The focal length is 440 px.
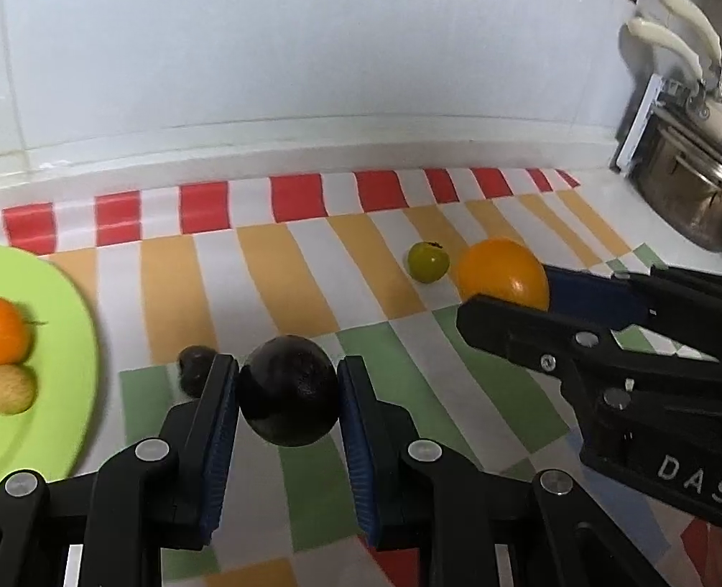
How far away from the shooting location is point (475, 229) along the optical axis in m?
0.376

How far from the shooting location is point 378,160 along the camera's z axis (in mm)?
372

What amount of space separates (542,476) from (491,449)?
165mm

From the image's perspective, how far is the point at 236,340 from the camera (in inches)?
9.59

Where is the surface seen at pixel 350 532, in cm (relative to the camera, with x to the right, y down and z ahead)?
(-0.1, 10.9, 18.2)

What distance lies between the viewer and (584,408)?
0.096 meters

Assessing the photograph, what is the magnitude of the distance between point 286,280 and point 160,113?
0.492 ft

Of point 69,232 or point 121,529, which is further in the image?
point 69,232

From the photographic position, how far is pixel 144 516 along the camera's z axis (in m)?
0.060

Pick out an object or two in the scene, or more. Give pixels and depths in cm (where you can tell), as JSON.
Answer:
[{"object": "dark purple fruit", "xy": [289, 390], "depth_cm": 10.7}, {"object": "steel pot", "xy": [695, 192]}, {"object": "green plate", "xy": [63, 437], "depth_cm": 15.9}]

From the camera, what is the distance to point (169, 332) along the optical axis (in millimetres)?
236

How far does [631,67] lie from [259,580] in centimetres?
67.9

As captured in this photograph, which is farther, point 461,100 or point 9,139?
point 461,100

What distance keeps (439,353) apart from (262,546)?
0.153 metres

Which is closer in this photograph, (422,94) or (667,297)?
(667,297)

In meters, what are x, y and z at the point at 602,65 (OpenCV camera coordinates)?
(0.320, -0.273, 0.445)

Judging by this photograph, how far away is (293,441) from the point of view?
0.368 feet

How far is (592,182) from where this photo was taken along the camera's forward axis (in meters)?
0.512
